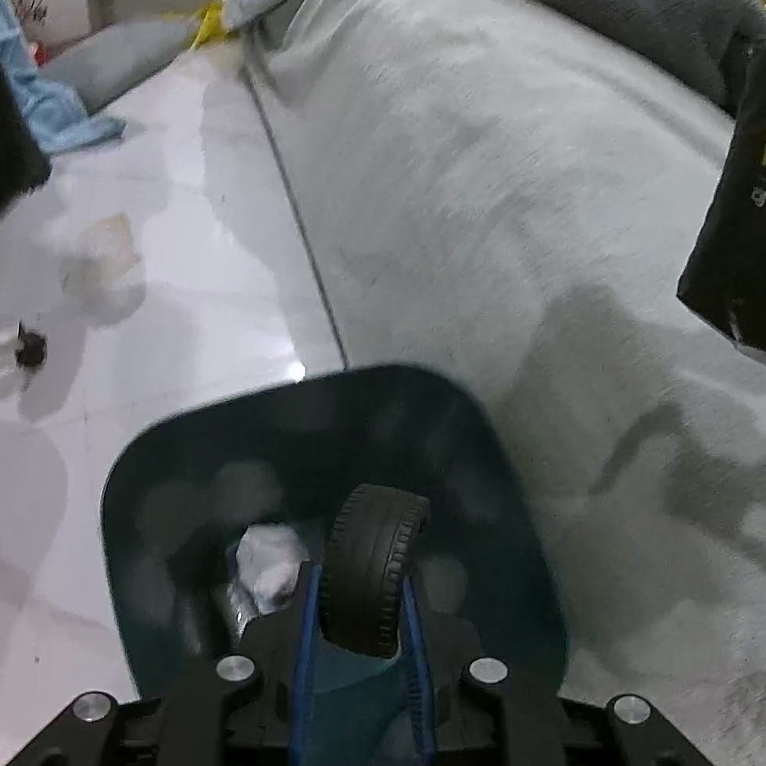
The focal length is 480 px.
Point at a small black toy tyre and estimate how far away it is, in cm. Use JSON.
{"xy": [375, 568], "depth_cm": 11.1}
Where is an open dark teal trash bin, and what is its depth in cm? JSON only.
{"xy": [176, 470], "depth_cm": 27.1}
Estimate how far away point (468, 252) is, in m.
0.24
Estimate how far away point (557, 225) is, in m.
0.19
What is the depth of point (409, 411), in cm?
30.4
